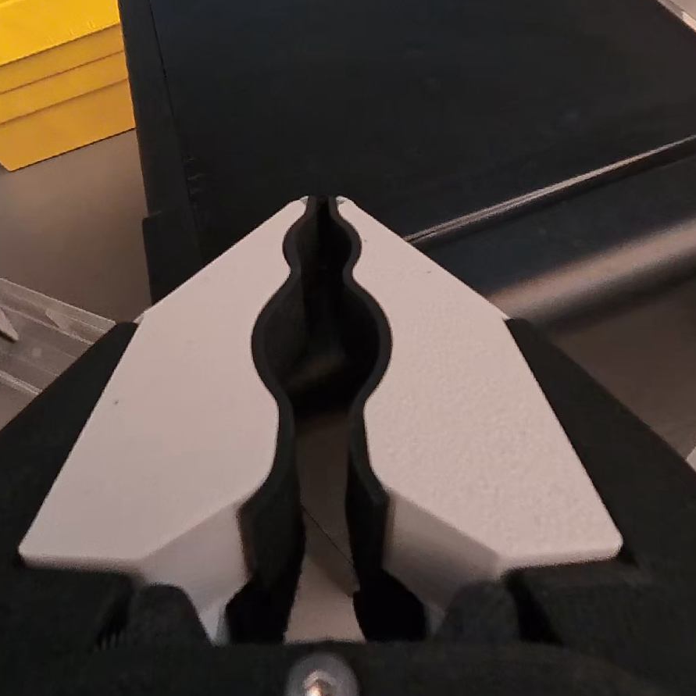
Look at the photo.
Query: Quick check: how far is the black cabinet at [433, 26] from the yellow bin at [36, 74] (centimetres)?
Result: about 38.2 cm
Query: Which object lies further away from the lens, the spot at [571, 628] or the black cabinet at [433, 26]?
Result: the black cabinet at [433, 26]
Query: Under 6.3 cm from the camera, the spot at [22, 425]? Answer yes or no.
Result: no
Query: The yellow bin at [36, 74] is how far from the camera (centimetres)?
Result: about 44.0 cm
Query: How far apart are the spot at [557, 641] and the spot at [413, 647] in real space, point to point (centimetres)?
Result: about 1.4 cm
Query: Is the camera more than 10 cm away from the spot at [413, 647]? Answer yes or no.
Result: no
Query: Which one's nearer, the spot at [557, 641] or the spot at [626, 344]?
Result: the spot at [557, 641]
